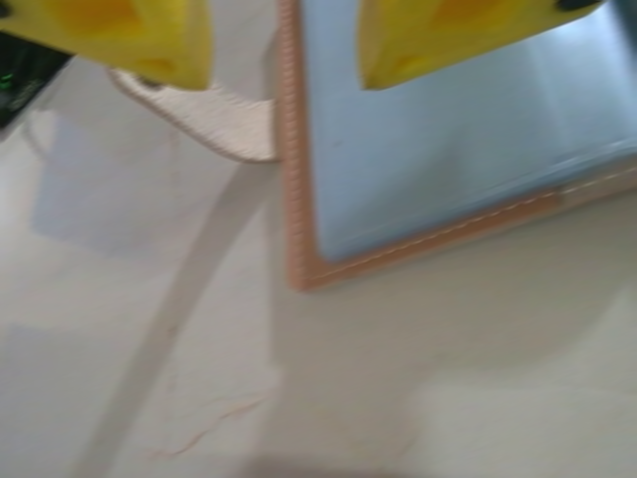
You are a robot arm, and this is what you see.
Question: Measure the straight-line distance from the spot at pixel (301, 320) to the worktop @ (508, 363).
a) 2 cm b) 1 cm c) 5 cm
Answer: c

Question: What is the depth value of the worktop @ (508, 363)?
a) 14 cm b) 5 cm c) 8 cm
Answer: c

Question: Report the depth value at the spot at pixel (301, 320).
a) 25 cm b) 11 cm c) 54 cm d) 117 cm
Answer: b

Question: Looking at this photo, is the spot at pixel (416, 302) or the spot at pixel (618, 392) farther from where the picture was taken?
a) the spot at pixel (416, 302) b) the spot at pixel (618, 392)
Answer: a

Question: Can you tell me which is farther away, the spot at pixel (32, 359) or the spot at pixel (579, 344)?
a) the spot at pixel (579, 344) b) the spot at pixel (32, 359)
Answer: b

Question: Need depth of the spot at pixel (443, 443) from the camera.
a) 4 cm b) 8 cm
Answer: b

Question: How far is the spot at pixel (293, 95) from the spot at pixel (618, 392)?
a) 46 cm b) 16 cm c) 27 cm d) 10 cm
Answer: d

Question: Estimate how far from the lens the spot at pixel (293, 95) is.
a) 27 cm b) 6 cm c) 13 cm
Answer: c

